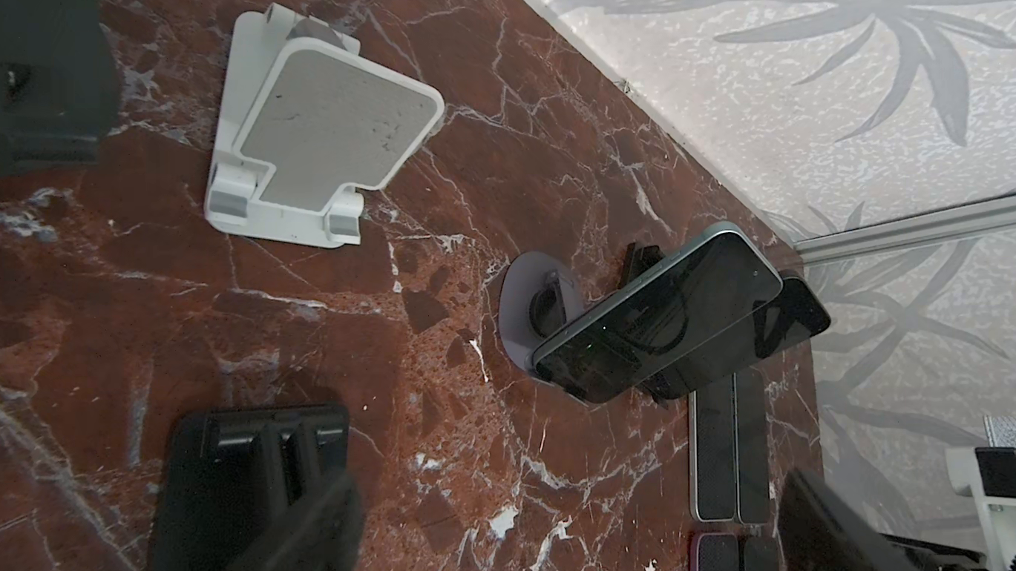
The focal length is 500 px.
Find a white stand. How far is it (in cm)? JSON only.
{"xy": [323, 121], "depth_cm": 20.7}
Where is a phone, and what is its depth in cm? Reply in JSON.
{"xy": [715, 403], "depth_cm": 50.1}
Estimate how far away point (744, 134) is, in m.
0.63
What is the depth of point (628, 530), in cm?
38.1
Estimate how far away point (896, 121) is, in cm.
58.8
